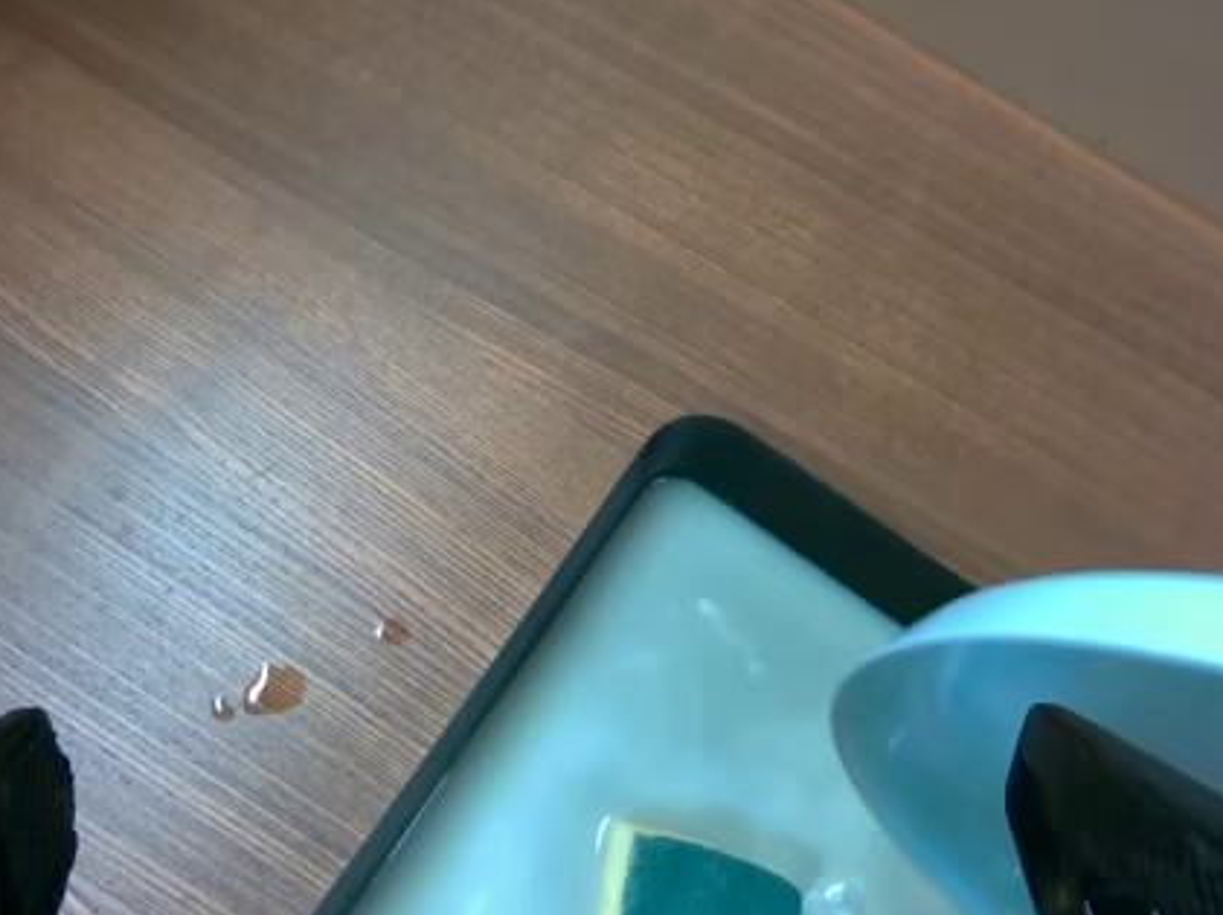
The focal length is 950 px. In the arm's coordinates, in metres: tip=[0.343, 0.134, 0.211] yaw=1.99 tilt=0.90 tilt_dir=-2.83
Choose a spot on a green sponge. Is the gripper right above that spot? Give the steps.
Green sponge: at (687, 899)
Spot straight below the gripper: (441, 831)
Offset right in the picture ≈ 0.070 m
Offset up in the picture ≈ -0.018 m
Picture right, in the arm's axes = (cos(yaw), sin(yaw)) = (cos(1.99), sin(1.99)) = (-0.407, 0.913)
Picture up, in the arm's axes = (-sin(yaw), cos(yaw)) = (-0.913, -0.407)
Move = offset right × picture right + offset up × picture up = 0.070 × (-0.407, 0.913) + (-0.018) × (-0.913, -0.407) = (-0.012, 0.071) m
Goal = tip + move = (0.343, 0.134) + (-0.012, 0.071) = (0.331, 0.205) m
Length of the move = √((-0.012)² + 0.071²) = 0.072 m
Lined up (within 0.02 m)? 0.072 ≥ 0.02, so no
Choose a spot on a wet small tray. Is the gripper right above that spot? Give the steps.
Wet small tray: at (640, 716)
Spot straight below the gripper: (441, 831)
Offset right in the picture ≈ 0.065 m
Offset up in the picture ≈ 0.037 m
Picture right, in the arm's axes = (cos(yaw), sin(yaw)) = (cos(1.99), sin(1.99)) = (-0.407, 0.913)
Picture up, in the arm's axes = (-sin(yaw), cos(yaw)) = (-0.913, -0.407)
Move = offset right × picture right + offset up × picture up = 0.065 × (-0.407, 0.913) + 0.037 × (-0.913, -0.407) = (-0.060, 0.044) m
Goal = tip + move = (0.343, 0.134) + (-0.060, 0.044) = (0.283, 0.178) m
Length of the move = √((-0.060)² + 0.044²) = 0.074 m
Lined up (within 0.02 m)? 0.074 ≥ 0.02, so no
